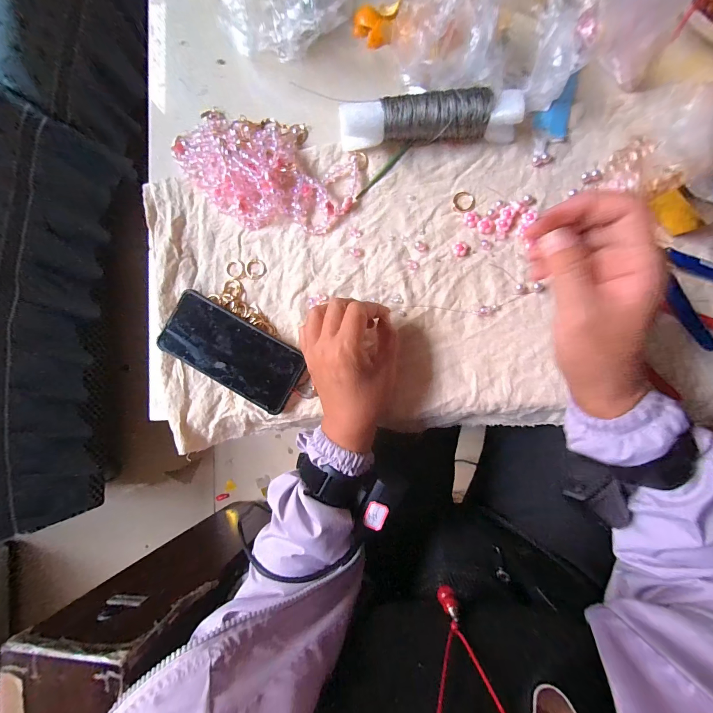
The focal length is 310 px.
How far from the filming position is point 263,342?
0.339 metres

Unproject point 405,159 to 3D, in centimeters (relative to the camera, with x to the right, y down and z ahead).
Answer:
(5.5, -22.1, 34.9)

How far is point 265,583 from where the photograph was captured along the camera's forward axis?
0.295 metres

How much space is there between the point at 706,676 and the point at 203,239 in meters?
0.528

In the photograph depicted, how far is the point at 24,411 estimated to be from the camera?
24.81 inches

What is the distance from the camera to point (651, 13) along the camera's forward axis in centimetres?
27.4

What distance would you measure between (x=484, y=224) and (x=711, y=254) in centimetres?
21.6

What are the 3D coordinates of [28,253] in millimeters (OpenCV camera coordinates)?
(-671, -211, 638)

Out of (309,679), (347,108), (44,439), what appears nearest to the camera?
(309,679)

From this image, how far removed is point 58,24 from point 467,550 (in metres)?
1.262

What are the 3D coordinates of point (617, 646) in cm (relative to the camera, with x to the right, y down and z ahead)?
(16.7, 18.5, 19.9)

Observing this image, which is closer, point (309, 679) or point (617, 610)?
point (309, 679)

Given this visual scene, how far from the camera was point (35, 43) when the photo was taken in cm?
65.3

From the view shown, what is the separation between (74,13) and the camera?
2.308 ft

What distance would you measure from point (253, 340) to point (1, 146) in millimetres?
740

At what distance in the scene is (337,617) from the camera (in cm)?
24.6

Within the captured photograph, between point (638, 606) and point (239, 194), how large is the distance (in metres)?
0.506

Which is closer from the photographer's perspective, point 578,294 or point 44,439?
point 578,294

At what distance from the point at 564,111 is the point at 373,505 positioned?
17.61 inches

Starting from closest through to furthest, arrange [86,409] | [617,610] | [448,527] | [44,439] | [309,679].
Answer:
[309,679] < [617,610] < [448,527] < [44,439] < [86,409]

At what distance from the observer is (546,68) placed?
29.1 centimetres

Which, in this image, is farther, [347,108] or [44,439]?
[44,439]

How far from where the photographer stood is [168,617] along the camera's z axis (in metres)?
0.430
